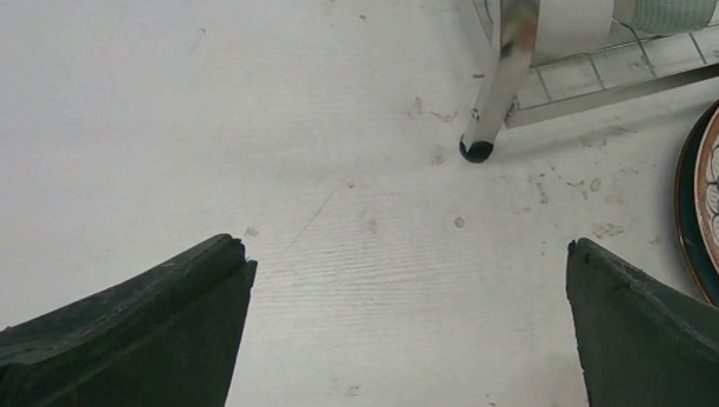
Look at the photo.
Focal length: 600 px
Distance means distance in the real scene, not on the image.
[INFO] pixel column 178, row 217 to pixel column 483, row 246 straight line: 20.1 centimetres
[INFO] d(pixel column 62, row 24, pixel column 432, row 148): 27.9 centimetres
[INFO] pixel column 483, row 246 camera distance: 39.2 centimetres
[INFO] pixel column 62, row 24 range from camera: 44.3 centimetres
